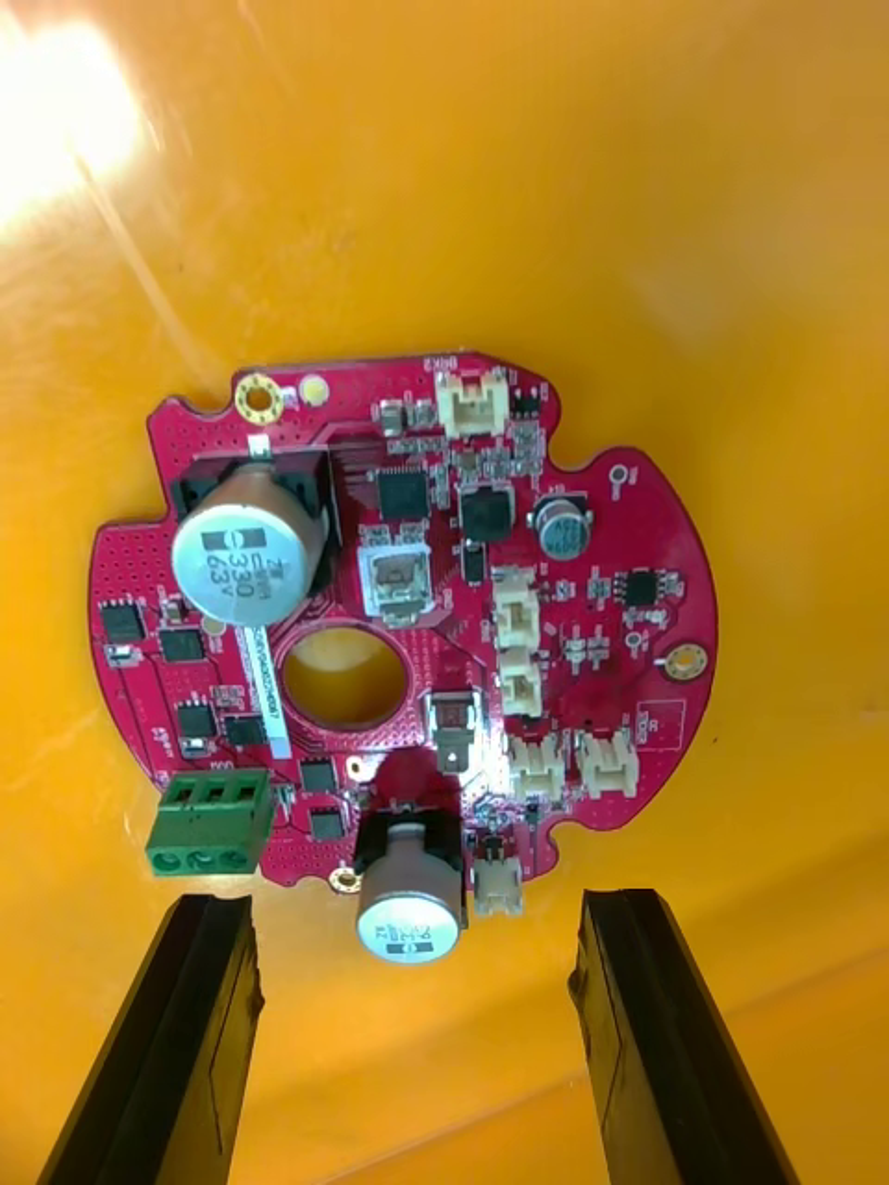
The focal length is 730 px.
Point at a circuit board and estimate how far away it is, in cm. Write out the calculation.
Location: (538, 643)
Edges: (92, 642), (713, 603)
Apparent size = sqrt((713 - 92)^2 + (642 - 603)^2) = 622 px
Real size: about 9.1 cm
Distance = focal length * real size / apparent size = 730 * 9.1 / 622 = 10.7 cm
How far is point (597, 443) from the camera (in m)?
0.106
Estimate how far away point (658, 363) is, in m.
0.102
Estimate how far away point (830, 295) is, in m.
0.101
